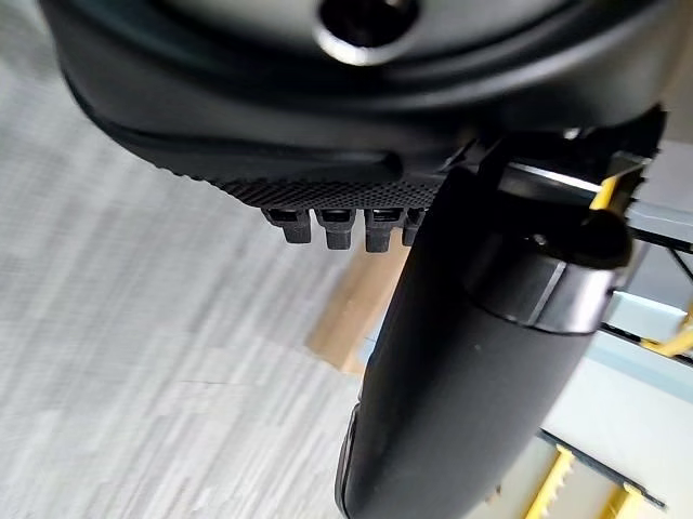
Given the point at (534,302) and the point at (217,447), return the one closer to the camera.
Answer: The point at (534,302).
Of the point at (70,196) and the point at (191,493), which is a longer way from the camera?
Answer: The point at (191,493).
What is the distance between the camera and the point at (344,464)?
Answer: Approx. 0.110m.
